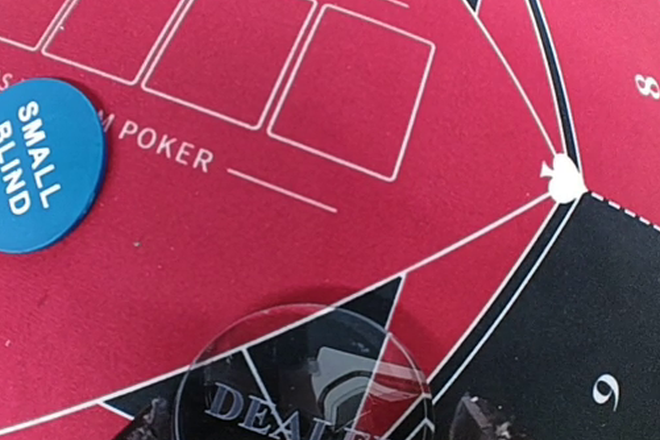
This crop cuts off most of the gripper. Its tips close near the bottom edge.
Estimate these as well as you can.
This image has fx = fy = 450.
Are the gripper fingertips closer than 6 centimeters to the blue disc? Write 1 for yes and 0 for no. Answer: 0
